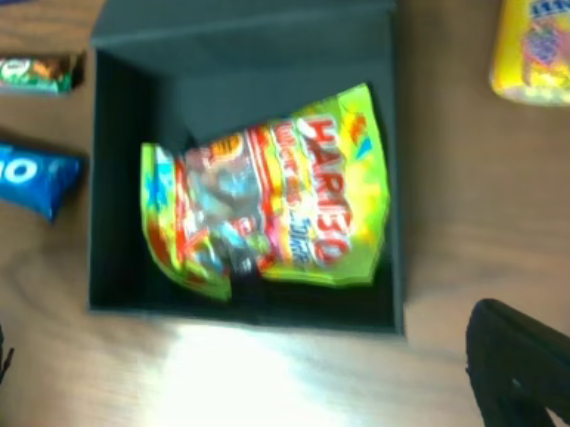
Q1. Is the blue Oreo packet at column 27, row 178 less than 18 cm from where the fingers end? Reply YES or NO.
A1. NO

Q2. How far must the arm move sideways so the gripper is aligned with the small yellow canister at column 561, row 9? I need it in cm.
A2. My estimate is 18.1 cm to the right.

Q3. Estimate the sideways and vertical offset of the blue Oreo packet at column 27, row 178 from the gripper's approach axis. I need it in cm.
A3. Move the gripper 16.6 cm to the left and 10.3 cm down.

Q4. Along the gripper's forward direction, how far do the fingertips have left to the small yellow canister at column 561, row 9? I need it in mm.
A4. About 200 mm.

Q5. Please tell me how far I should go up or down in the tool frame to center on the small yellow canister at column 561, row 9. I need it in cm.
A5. It's 4.0 cm up in the gripper's frame.

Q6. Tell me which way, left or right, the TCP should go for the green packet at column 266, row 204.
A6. My answer: right.

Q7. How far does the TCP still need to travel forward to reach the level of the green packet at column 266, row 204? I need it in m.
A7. 0.216 m along the approach axis.

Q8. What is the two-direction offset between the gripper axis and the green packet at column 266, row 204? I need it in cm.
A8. To line the gripper up with the green packet at column 266, row 204 in its own frame, it should move 2.5 cm to the right and 9.2 cm down.

